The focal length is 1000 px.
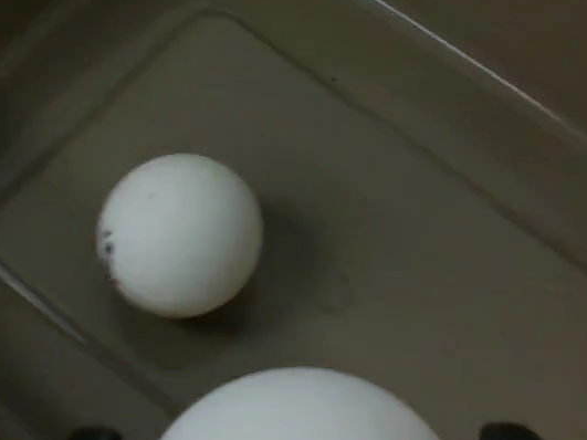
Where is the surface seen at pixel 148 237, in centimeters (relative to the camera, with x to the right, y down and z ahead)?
(-3.6, 0.4, 24.8)

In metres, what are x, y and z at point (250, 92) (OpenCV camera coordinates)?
(-0.013, -0.040, 0.313)

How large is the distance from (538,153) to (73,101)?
5.61 inches

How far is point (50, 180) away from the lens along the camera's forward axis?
296 mm

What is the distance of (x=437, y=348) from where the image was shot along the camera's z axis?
0.908ft

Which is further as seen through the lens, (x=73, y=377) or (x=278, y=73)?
(x=278, y=73)

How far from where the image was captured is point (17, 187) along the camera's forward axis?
29.4cm

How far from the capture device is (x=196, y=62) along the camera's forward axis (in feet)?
1.040

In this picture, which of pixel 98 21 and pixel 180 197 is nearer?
pixel 180 197

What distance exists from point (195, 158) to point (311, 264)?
4.9 centimetres

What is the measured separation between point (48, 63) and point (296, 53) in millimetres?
78

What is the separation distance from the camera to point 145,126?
1.005 ft

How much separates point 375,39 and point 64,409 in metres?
0.151

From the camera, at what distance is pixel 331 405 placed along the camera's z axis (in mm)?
111

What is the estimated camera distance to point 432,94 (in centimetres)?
31.4

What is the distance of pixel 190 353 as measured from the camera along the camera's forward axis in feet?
0.894

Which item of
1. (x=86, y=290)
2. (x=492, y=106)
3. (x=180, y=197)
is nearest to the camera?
(x=180, y=197)

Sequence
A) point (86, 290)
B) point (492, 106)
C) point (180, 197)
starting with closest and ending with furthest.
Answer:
1. point (180, 197)
2. point (86, 290)
3. point (492, 106)

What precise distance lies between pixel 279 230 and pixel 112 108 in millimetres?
66

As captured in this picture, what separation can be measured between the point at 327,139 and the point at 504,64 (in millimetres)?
62

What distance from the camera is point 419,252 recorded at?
290mm

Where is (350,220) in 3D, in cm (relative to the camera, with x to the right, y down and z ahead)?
(1.7, 0.0, 29.3)

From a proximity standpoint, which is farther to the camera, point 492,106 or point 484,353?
point 492,106
